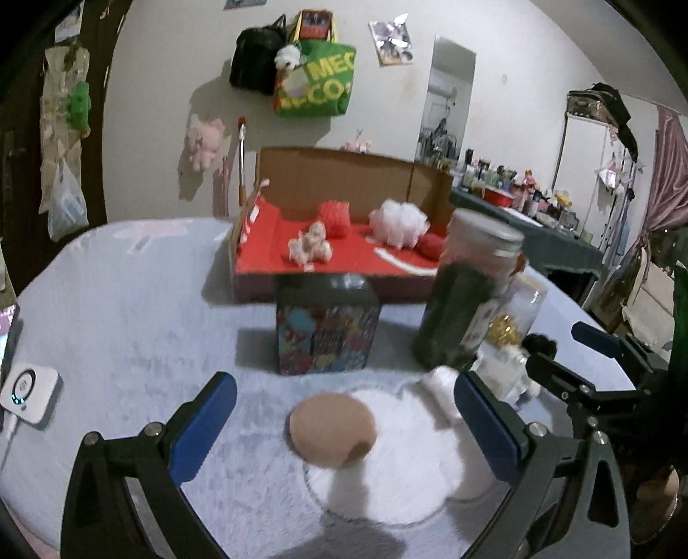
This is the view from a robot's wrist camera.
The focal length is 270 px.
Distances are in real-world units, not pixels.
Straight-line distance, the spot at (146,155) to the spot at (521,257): 61.1 in.
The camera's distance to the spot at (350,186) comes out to 17.8 in.
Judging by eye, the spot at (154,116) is 31.9 in from the camera.
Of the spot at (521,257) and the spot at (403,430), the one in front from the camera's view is the spot at (403,430).
